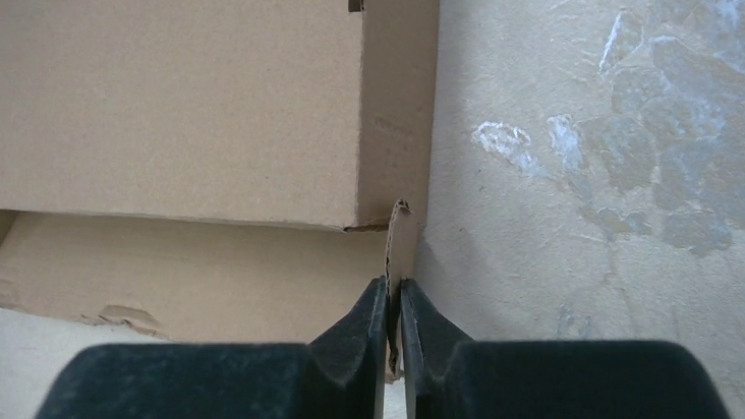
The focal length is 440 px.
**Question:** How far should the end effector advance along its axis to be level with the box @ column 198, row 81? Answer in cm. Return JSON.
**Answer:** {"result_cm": 5.0}

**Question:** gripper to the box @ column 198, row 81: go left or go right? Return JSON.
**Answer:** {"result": "left"}

